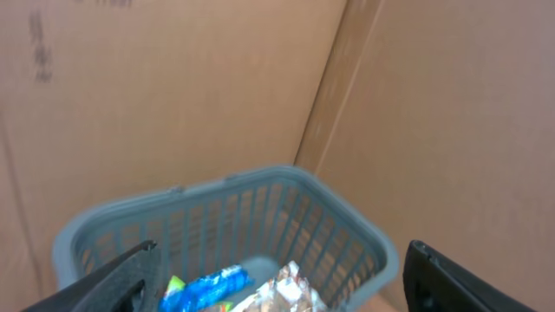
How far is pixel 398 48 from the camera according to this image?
1.929 ft

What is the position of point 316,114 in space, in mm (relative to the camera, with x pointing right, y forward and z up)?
(104, 786, 117)

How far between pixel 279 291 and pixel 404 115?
457 millimetres

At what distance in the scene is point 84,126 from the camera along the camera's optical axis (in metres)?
0.428

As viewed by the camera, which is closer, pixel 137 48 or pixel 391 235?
pixel 137 48

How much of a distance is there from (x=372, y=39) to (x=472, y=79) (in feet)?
0.731

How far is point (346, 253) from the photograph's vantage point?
1.703 ft

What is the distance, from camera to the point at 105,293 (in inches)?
2.57

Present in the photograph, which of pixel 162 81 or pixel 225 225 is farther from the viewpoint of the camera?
pixel 225 225

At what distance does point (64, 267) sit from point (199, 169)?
0.335 meters

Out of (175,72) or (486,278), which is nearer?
(175,72)

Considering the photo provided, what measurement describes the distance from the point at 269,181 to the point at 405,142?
1.015ft

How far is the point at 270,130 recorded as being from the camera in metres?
0.723

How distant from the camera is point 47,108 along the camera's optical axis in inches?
15.20

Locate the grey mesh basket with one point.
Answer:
[259, 180]

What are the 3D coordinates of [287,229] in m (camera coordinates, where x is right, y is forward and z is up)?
(0.020, 0.636, -0.164)

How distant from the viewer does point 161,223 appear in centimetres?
46.4

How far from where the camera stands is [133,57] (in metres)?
0.423
